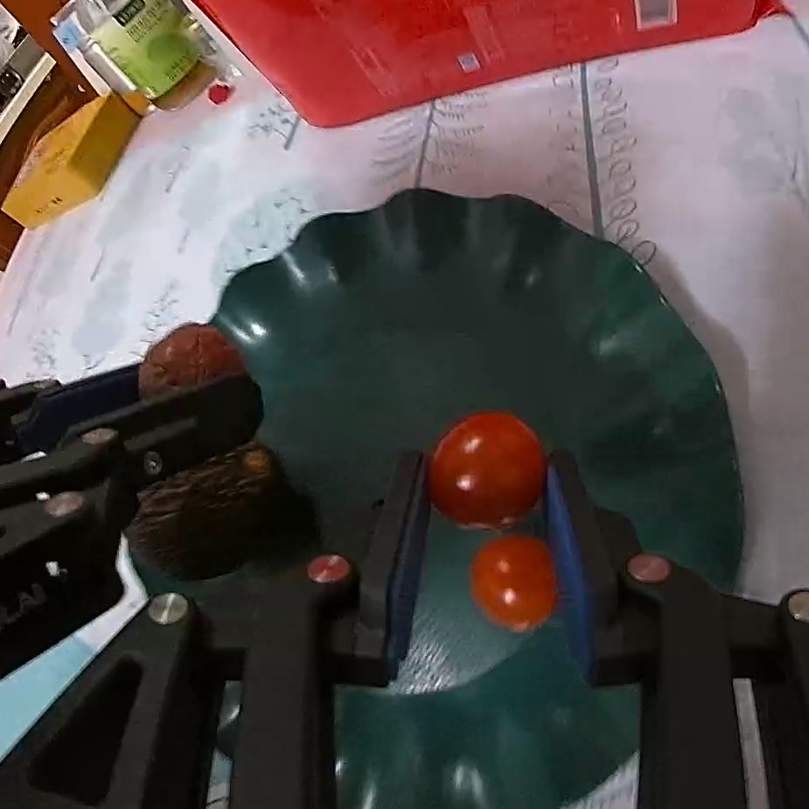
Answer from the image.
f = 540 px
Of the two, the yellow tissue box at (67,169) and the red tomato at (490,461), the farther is the yellow tissue box.
